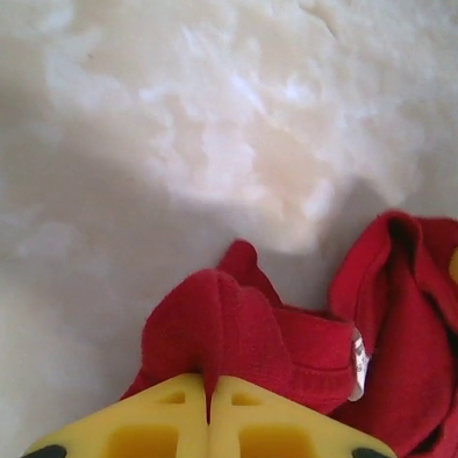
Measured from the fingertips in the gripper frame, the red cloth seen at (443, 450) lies 10.2 centimetres right, 9.9 centimetres down and 6.6 centimetres forward.
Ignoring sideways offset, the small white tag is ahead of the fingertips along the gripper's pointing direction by 7.3 centimetres.
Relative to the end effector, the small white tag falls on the right.
